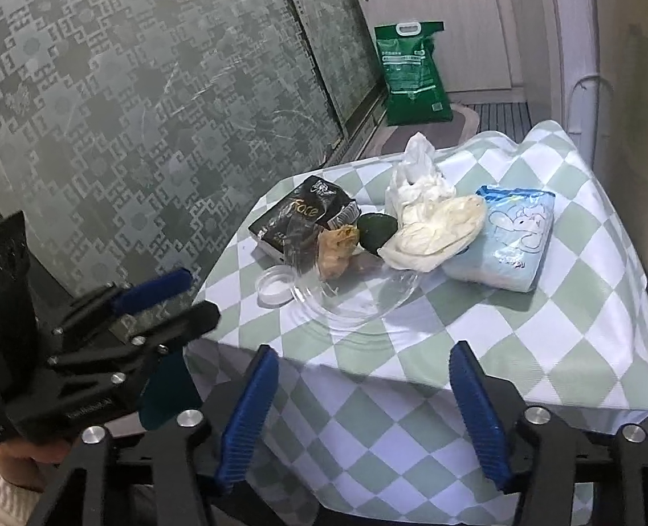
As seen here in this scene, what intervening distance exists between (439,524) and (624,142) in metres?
0.429

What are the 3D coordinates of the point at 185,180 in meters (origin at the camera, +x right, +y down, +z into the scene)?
(-0.258, -0.150, 0.599)

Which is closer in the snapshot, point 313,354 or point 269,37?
point 313,354

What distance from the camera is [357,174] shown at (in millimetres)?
292

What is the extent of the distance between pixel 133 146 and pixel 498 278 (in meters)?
0.560

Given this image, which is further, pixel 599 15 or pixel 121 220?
pixel 121 220

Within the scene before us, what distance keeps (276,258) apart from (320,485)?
0.574 ft

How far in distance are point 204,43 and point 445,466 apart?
76.3cm

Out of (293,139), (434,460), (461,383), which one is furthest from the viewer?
(293,139)

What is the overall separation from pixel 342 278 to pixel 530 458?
176 millimetres

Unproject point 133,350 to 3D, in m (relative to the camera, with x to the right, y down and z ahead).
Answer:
(-0.095, 0.043, 0.151)

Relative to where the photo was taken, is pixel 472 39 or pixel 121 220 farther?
pixel 472 39

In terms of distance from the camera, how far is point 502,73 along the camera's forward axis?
1.090 metres

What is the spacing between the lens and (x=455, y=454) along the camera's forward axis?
0.521 ft

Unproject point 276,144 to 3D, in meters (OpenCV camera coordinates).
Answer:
(-0.120, -0.288, 0.820)

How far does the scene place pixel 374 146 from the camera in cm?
122.0

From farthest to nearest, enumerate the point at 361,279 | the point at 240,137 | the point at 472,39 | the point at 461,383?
1. the point at 472,39
2. the point at 240,137
3. the point at 361,279
4. the point at 461,383

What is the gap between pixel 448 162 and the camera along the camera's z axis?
0.829 feet

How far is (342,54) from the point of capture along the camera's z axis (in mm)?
1125

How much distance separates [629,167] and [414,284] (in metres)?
0.311

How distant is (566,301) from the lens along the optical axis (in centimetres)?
14.5

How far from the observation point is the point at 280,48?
78.3cm

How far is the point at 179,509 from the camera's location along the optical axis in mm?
48
